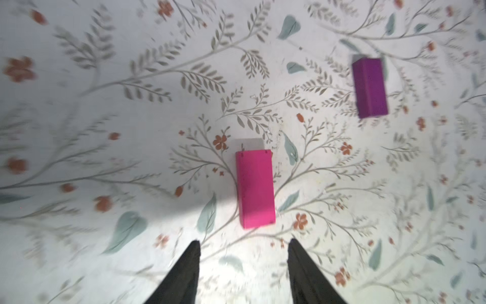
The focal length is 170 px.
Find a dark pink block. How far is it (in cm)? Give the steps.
Location: (367, 68)
Endpoints: (365, 58), (373, 116)
Span in the image = √((373 − 365)² + (116 − 58)²) = 59 px
Real span ≈ 5.8 cm
Depth = focal length × real span ÷ span in the image = 170 × 5.8 ÷ 59 = 16.7 cm
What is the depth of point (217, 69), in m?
0.149
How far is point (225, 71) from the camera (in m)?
0.151
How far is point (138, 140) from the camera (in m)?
0.130
